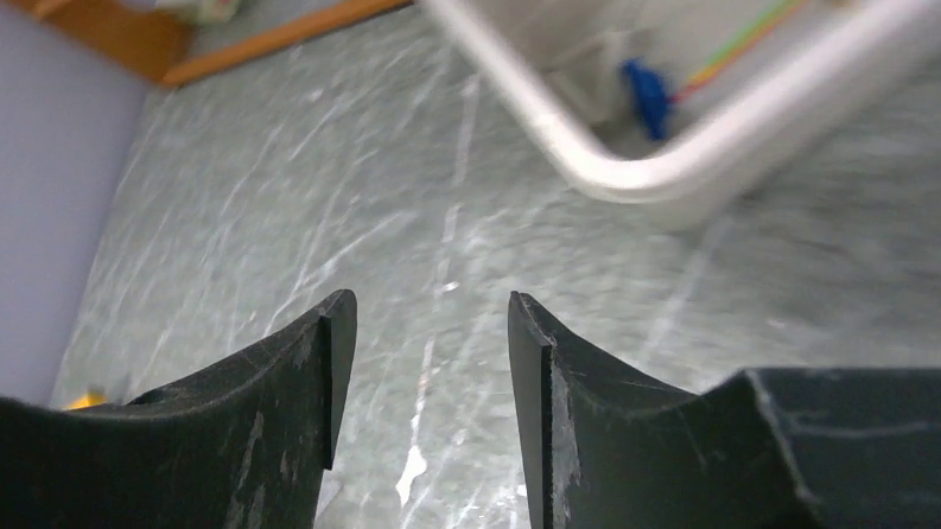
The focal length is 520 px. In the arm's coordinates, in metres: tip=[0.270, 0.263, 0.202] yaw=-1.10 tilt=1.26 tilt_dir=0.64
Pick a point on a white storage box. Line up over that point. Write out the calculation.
White storage box: at (548, 21)
Spot straight below the gripper: (600, 369)
Error right in the picture ≈ -0.004 m
Error up in the picture ≈ 0.235 m
Picture right, in the arm's axes = (cos(yaw), sin(yaw)) = (cos(-1.10), sin(-1.10)) = (0.454, -0.891)
Picture up, in the arm's axes = (-sin(yaw), cos(yaw)) = (0.891, 0.454)
Move = error right × picture right + error up × picture up = -0.004 × (0.454, -0.891) + 0.235 × (0.891, 0.454) = (0.208, 0.110) m
Target = tip + move = (0.270, 0.263) + (0.208, 0.110) = (0.478, 0.373) m
Distance to move = √(0.208² + 0.110²) = 0.235 m
Lined up already (within 0.02 m)? 0.235 ≥ 0.02, so no
